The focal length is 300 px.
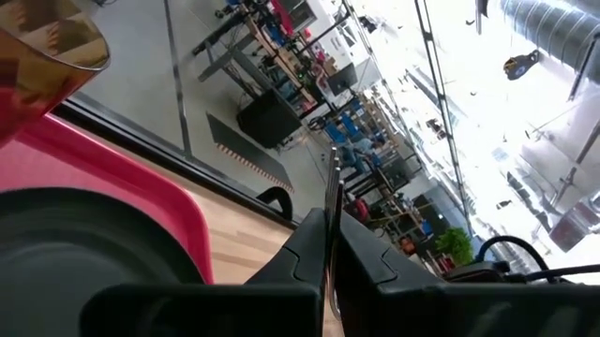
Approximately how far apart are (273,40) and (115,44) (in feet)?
6.35

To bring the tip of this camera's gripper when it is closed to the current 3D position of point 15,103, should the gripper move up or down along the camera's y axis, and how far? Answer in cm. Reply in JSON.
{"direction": "up", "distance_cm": 6.2}

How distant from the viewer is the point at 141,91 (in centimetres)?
235.9

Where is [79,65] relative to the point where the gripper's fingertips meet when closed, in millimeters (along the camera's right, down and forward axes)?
(-170, -95, 106)

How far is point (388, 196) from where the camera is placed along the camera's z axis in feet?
17.70

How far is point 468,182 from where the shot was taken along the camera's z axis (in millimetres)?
4921

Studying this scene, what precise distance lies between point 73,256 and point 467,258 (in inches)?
81.77

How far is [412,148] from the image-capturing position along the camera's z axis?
16.907 feet

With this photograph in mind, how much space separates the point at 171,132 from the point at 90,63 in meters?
2.35

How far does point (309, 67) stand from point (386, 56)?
1.42 m

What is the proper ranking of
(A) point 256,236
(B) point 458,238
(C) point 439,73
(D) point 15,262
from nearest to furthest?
(D) point 15,262, (A) point 256,236, (B) point 458,238, (C) point 439,73

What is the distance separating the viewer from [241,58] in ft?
12.33

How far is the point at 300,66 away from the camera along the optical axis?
426.0 centimetres

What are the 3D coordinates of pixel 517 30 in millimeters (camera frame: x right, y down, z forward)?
(1914, -1249, 2659)

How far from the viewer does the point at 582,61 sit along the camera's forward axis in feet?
7.38

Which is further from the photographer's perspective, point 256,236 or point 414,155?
point 414,155

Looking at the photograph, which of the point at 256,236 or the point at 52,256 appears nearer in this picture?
the point at 52,256

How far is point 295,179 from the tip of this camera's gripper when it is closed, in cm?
441.5

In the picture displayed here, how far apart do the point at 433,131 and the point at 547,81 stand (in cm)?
186.5

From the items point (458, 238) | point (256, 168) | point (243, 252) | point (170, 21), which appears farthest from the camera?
point (170, 21)

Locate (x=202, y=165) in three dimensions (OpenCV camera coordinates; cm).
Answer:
(-82.5, -4.9, 252.9)

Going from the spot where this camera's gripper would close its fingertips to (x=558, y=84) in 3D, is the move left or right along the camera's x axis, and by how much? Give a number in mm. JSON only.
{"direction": "right", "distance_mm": 2642}

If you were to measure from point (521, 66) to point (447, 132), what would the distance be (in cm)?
168.4

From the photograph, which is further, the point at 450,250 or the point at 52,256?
the point at 450,250

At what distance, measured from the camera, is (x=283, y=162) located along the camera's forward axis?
177.61 inches

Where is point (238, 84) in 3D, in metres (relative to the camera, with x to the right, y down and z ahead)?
(-0.896, -1.224, 4.290)

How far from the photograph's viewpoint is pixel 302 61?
169.98 inches
